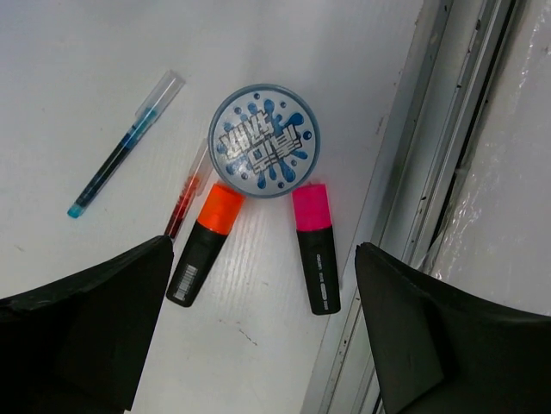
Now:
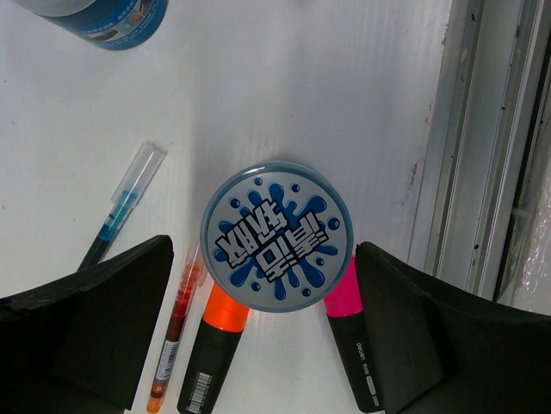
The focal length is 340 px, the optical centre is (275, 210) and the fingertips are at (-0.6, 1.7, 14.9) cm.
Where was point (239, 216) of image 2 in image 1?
[239, 120]
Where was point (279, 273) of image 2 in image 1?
[263, 168]
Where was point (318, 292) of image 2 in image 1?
[289, 186]
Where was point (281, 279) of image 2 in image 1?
[263, 173]
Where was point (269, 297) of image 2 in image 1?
[253, 185]
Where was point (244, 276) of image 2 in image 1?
[236, 167]
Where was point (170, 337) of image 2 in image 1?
[168, 234]
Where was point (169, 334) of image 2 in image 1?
[168, 231]
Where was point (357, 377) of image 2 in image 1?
[313, 284]
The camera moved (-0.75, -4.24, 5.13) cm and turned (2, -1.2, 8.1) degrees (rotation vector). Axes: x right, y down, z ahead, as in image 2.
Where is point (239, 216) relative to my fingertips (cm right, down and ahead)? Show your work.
Match in image 1: (239, 120)
Lens distortion: small
Corrected for the turn = (239, 120) rotated by (-2, 1.2, -8.1) degrees = (235, 138)
Shift in y = 138 - 216 = -78 px
Pixels from centre = 138 - 210 = -72 px
Depth = (focal length * move down - pixels from centre * move ahead) / shift = (340 * (-4.24) - (-72) * 5.13) / (-78) = (-1441.6 - (-369.36)) / (-78) = -1072.24 / (-78) = 13.7 cm
Right of the camera = (x - centre x) * depth / focal length = (239 - 275) * 13.7 / 340 = -1.5 cm
Down from the camera = (y - centre y) * depth / focal length = (216 - 210) * 13.7 / 340 = 0.2 cm
Offset = (right, down, depth) - fingertips = (-1.5, 0.2, 13.7) - (-0.6, 1.7, 14.9) = (-0.9, -1.5, -1.2) cm
If I closed now, would that point be between the fingertips? no
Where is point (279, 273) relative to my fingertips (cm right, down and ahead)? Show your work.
Match in image 1: (263, 168)
Lens distortion: small
Corrected for the turn = (263, 168) rotated by (-2, 1.2, -8.1) degrees = (265, 182)
Shift in y = 182 - 273 = -91 px
Pixels from centre = 182 - 210 = -28 px
Depth = (focal length * move down - pixels from centre * move ahead) / shift = (340 * (-4.24) - (-28) * 5.13) / (-91) = (-1441.6 - (-143.64)) / (-91) = -1297.96 / (-91) = 14.3 cm
Right of the camera = (x - centre x) * depth / focal length = (279 - 275) * 14.3 / 340 = 0.2 cm
Down from the camera = (y - centre y) * depth / focal length = (273 - 210) * 14.3 / 340 = 2.6 cm
Offset = (right, down, depth) - fingertips = (0.2, 2.6, 14.3) - (-0.6, 1.7, 14.9) = (0.8, 0.9, -0.6) cm
If I closed now, would that point be between the fingertips? yes
